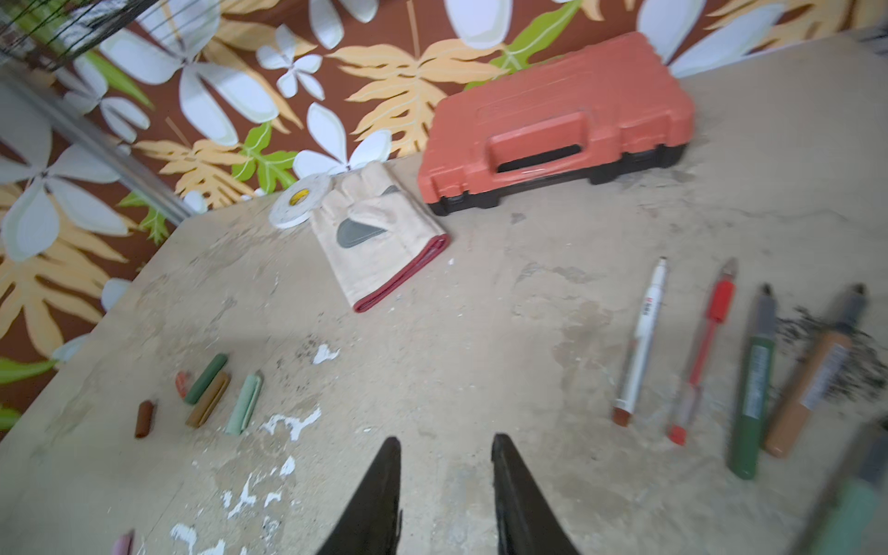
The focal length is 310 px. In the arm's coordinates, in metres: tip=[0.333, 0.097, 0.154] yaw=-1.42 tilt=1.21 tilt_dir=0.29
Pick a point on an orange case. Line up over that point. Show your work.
Orange case: pixel (558, 120)
Going straight down, the gripper lands at: (524, 515)
Gap right in the image ~ 0.095 m
Gap up in the image ~ 0.298 m
Image right, in the arm's axes = (cos(yaw), sin(yaw)) = (cos(-1.42), sin(-1.42)) = (0.150, -0.989)
Image up, in the arm's axes = (-sin(yaw), cos(yaw)) = (0.989, 0.150)
Move = gap right * image right + gap up * image up = 0.095 * (0.150, -0.989) + 0.298 * (0.989, 0.150) = (0.309, -0.049) m
Target = tip + move = (0.333, 0.097) + (0.309, -0.049) = (0.642, 0.048) m
Distance to move = sqrt(0.309**2 + (-0.049)**2) = 0.313 m
Lined up to begin with (within 0.02 m)? 0.313 >= 0.02, so no
